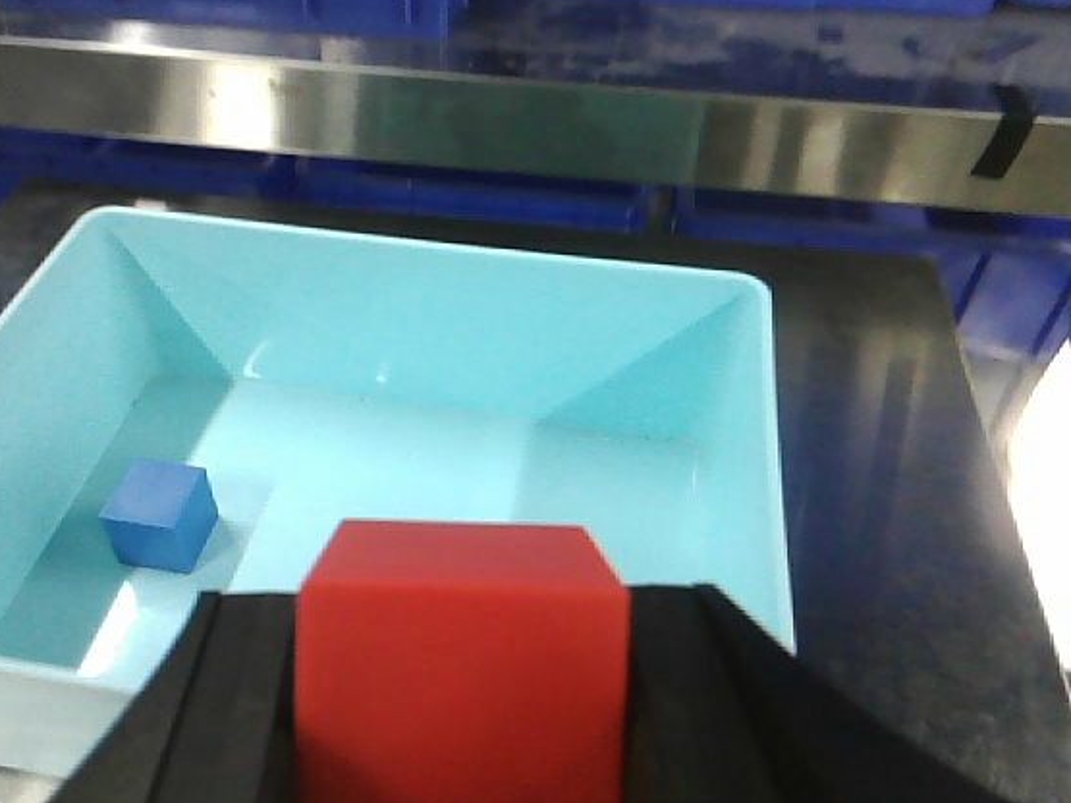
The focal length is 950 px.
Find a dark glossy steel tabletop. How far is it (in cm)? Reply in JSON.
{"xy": [919, 541], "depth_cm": 44.3}
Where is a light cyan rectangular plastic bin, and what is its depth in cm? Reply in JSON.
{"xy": [417, 319], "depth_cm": 46.2}
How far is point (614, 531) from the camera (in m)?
0.43
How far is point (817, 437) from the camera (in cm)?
49.2
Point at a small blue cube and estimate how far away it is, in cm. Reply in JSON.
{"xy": [157, 514], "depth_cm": 40.3}
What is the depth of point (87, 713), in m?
0.30
